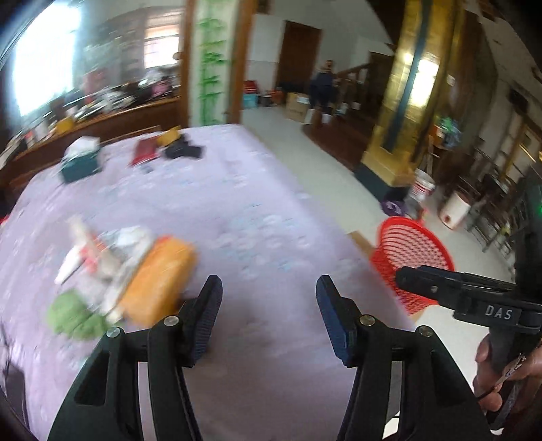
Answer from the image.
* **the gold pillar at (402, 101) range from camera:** 4.3 ft
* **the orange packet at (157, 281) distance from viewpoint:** 0.6 ft
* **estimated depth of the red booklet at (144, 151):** 1.6 ft
